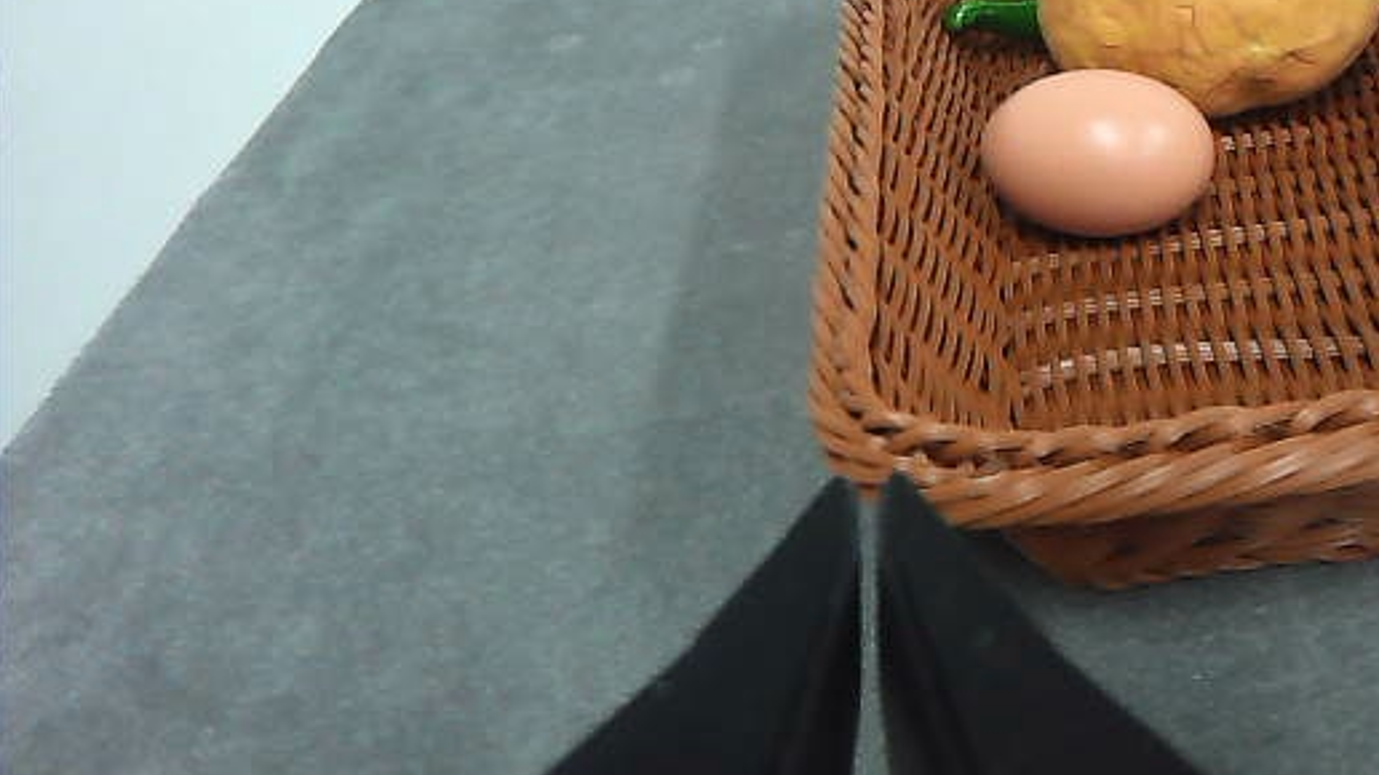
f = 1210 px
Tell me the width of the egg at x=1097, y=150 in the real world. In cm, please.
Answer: 5.9
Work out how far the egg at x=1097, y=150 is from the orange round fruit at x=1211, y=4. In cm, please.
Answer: 5.7
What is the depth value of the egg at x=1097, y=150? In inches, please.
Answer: 11.8
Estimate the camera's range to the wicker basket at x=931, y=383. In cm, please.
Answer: 25.0
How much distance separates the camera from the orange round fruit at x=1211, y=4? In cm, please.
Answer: 32.1
